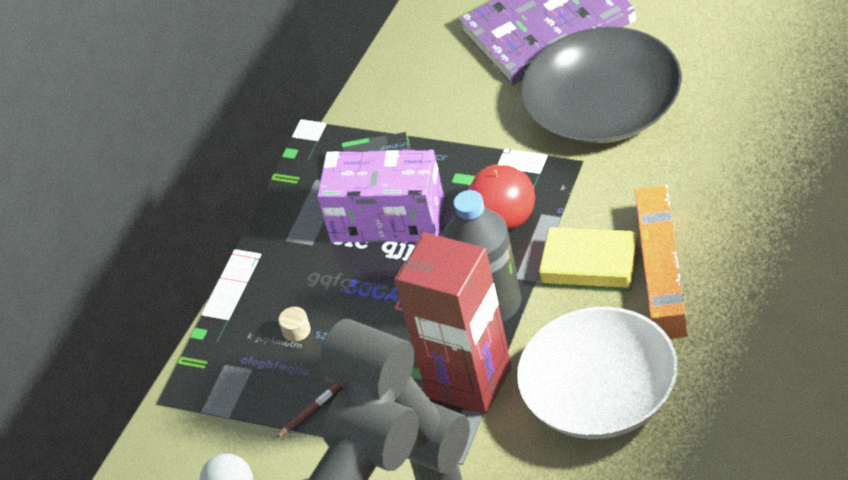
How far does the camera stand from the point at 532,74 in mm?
2663

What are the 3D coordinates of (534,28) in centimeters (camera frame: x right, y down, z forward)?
(13.7, -26.2, 272.8)

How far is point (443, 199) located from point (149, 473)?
48.1 cm

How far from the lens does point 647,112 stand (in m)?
2.625

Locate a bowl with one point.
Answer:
(597,372)

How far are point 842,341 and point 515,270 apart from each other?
364mm

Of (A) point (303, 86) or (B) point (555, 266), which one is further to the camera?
(A) point (303, 86)

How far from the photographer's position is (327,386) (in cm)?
243.7

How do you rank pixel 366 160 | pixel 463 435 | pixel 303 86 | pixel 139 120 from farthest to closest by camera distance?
pixel 303 86, pixel 139 120, pixel 366 160, pixel 463 435

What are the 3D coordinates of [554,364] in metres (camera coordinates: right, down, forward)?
(0.142, 0.135, 2.389)

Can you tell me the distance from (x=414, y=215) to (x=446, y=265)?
0.274m

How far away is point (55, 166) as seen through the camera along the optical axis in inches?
108.50

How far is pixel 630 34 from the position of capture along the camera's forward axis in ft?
8.785

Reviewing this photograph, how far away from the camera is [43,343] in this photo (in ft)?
9.260

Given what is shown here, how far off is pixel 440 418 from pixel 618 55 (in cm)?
71.7

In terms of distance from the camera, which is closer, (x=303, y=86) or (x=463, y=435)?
(x=463, y=435)

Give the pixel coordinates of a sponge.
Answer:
(589, 259)

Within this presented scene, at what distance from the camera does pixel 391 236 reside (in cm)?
255.4

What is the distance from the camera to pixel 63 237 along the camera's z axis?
2809mm
